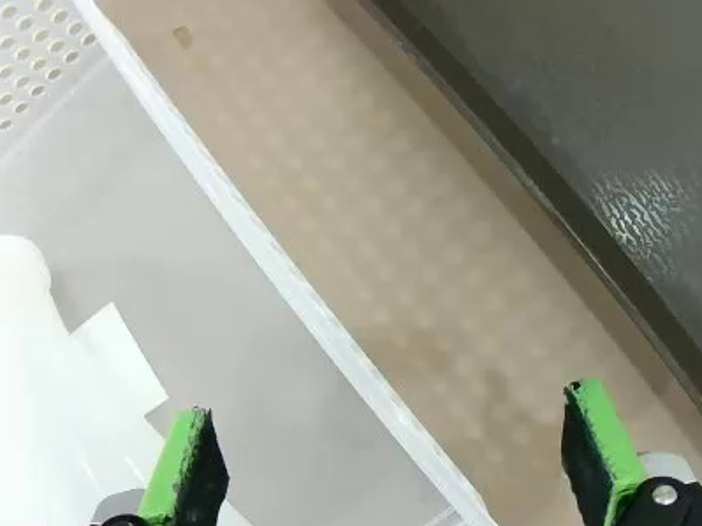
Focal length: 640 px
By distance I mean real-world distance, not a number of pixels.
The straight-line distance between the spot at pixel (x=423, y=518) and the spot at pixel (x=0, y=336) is 17.9 centimeters.
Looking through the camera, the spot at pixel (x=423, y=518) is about 24.1 centimeters away.
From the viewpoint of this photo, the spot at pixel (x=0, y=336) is 21.8 centimeters away.
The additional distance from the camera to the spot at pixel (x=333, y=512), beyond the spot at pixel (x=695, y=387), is 3.4 centimeters.
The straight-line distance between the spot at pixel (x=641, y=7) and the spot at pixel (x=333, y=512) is 24.7 centimeters.
